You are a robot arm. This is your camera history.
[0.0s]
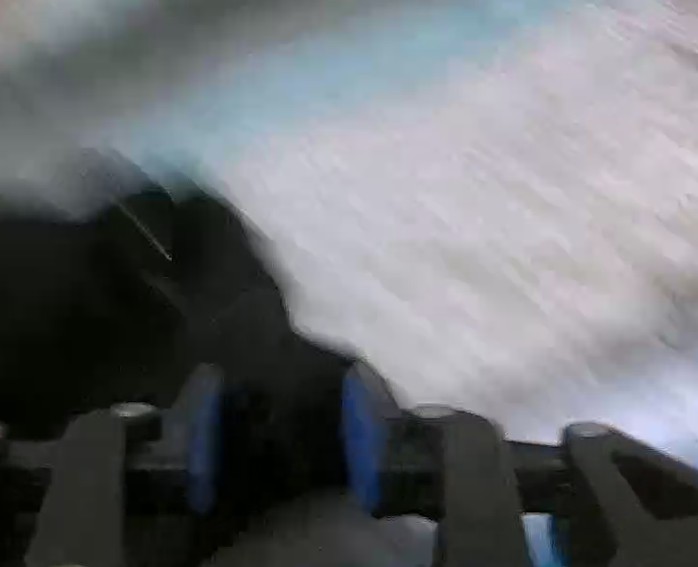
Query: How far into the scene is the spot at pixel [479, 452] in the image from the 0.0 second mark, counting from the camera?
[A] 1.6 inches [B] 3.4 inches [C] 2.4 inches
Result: B
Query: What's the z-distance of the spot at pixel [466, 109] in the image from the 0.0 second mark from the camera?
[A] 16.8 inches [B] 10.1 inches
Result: A
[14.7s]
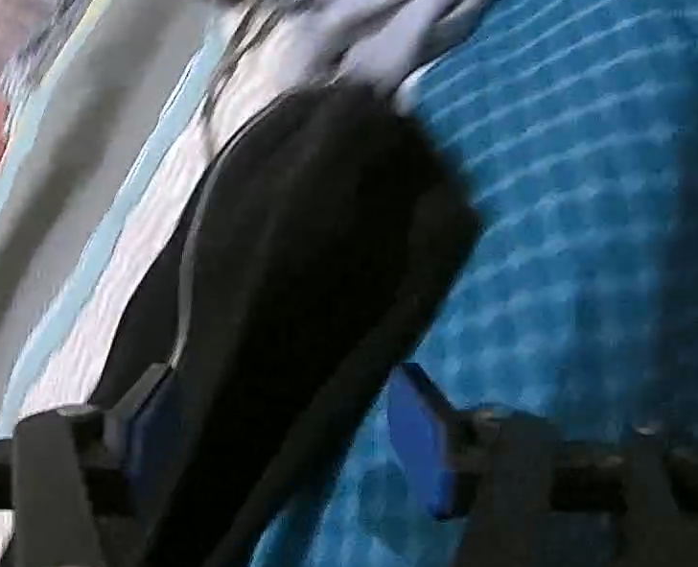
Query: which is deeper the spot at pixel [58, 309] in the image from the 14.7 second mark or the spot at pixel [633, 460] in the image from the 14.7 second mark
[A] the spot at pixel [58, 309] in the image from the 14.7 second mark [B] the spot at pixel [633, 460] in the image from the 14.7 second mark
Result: A
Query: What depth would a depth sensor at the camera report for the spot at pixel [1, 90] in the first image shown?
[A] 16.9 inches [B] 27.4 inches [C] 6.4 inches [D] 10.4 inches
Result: B
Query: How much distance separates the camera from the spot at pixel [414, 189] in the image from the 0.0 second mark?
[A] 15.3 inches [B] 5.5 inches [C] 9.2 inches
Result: A
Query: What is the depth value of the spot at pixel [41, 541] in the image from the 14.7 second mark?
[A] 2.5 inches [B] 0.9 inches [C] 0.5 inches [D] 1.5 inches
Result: A
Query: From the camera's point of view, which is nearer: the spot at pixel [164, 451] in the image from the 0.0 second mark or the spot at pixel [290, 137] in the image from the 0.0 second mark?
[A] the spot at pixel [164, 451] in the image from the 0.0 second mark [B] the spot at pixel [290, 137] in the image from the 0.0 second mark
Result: A
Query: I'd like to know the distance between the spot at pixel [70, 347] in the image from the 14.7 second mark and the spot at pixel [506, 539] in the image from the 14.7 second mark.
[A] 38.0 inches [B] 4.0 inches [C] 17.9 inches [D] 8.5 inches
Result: C
